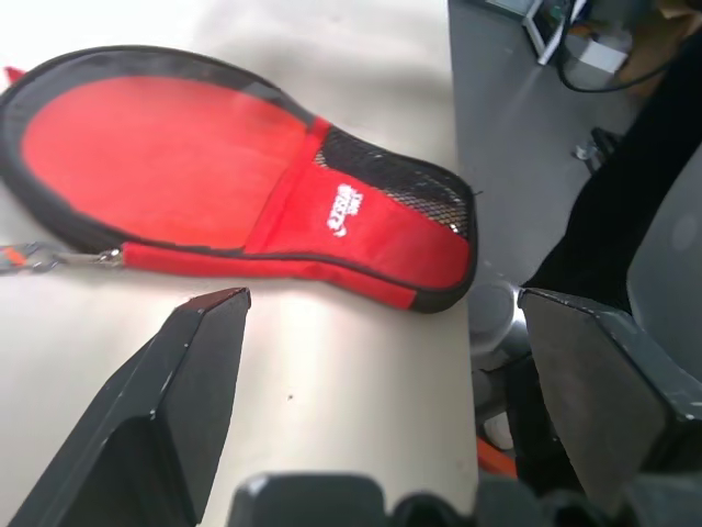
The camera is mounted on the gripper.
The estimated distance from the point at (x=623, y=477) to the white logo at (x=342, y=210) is 18 centimeters.
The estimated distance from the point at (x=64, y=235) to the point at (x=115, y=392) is 15 centimeters.
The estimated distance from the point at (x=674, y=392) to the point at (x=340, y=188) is 19 centimeters.
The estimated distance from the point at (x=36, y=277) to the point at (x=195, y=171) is 8 centimeters.
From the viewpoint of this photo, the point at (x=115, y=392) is 6 centimeters away.
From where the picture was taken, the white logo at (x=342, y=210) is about 22 centimeters away.
